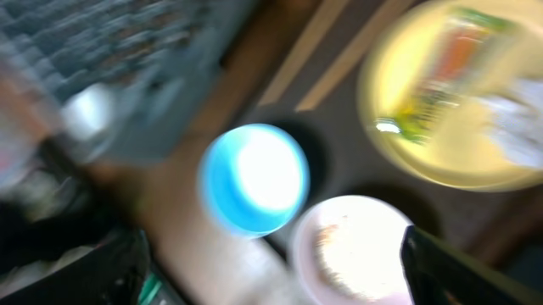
[request] which side of the image does the yellow plate at x=459, y=161 need to move toward to line up with the gripper?
[reply] left
[request] Is the gripper positioned right of where the blue bowl at x=253, y=179 is? True or false?
[reply] true
